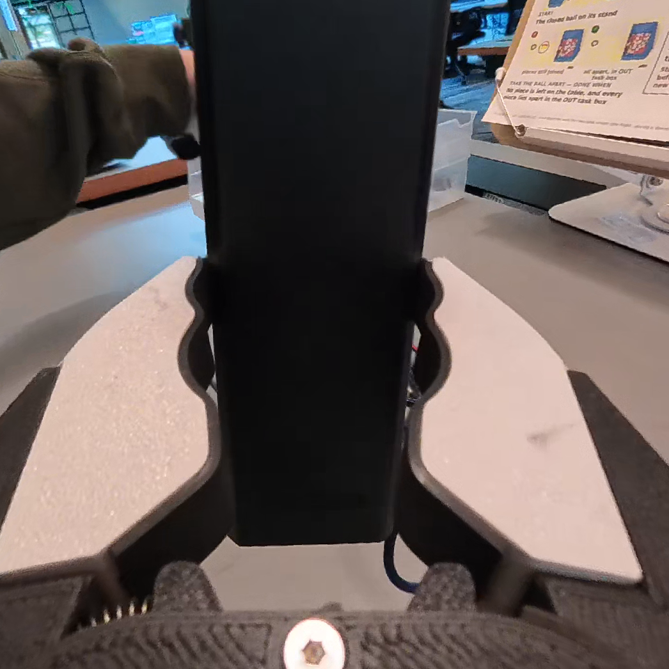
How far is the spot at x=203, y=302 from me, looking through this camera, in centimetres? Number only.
11.9
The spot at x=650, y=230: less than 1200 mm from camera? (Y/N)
Y
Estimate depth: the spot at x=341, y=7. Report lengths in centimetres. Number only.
9.3
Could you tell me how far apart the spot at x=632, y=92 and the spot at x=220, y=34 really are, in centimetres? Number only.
41.3
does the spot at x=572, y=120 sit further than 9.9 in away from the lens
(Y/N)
Y
